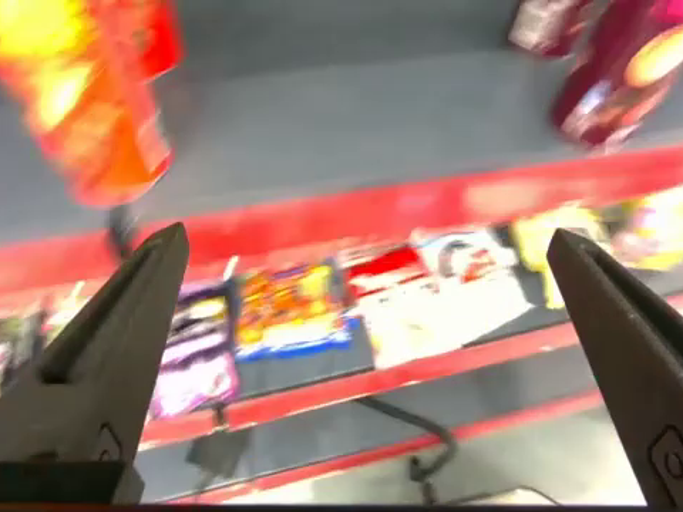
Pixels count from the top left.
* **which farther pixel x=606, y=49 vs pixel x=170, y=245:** pixel x=606, y=49
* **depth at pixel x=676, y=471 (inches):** 3.1
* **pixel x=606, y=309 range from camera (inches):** 4.0
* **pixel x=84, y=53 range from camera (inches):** 9.4
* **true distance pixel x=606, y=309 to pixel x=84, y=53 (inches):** 10.3
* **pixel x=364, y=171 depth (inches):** 13.4
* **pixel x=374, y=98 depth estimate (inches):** 15.4
